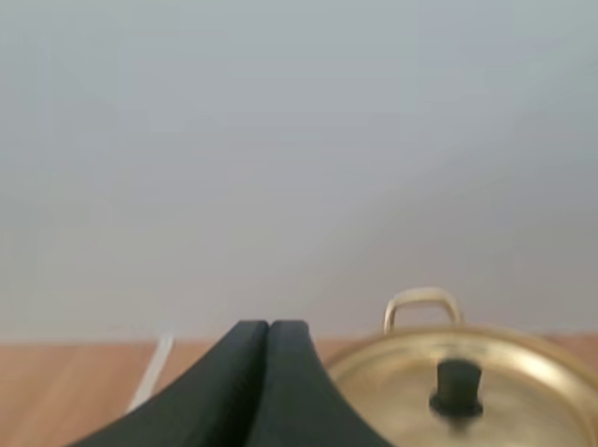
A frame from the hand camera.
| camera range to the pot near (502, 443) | 0.27 m |
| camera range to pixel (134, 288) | 0.52 m |
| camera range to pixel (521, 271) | 0.49 m |
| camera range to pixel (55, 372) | 0.49 m |
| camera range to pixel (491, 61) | 0.43 m |
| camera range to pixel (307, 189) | 0.48 m |
